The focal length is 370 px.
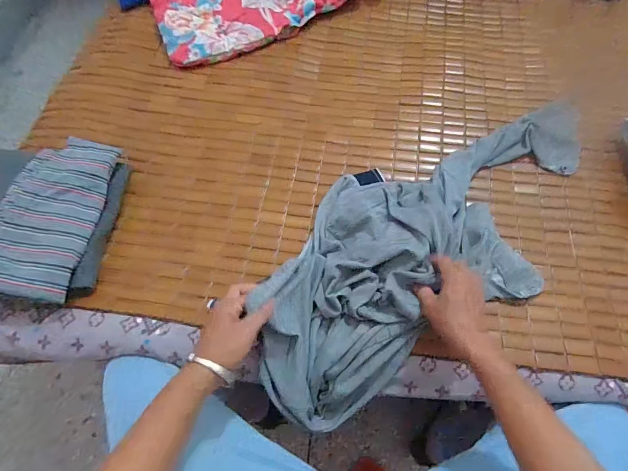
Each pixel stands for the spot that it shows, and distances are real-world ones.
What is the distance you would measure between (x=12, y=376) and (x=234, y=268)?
76.8 cm

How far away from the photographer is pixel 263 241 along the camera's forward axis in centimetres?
58.6

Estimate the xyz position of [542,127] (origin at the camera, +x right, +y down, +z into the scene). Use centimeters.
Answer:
(39.8, -18.8, 59.9)

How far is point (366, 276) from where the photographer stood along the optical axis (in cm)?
48.1

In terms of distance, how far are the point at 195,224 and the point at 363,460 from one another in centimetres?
65.6

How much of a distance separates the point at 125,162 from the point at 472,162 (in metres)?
0.57

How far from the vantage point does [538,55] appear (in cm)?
72.4

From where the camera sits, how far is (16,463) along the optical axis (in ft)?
2.95

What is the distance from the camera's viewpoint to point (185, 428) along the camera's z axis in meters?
0.36

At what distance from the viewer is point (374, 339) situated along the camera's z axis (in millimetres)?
464

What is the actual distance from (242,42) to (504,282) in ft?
2.19

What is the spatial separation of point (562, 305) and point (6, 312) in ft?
2.48

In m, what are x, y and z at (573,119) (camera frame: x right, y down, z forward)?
(0.466, -0.208, 0.611)

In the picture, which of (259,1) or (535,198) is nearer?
(535,198)

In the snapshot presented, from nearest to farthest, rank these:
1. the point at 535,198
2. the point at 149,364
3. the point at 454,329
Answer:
the point at 454,329 → the point at 149,364 → the point at 535,198

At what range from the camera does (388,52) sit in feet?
2.44

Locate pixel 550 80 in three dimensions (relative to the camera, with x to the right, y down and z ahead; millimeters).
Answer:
(473, -310, 686)

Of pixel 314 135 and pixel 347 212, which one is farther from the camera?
pixel 314 135

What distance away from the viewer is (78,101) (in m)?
0.70

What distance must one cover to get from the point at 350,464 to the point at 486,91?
85.1 centimetres

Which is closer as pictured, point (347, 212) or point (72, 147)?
point (347, 212)

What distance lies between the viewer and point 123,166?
637 mm

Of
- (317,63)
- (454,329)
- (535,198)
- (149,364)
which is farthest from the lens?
(317,63)
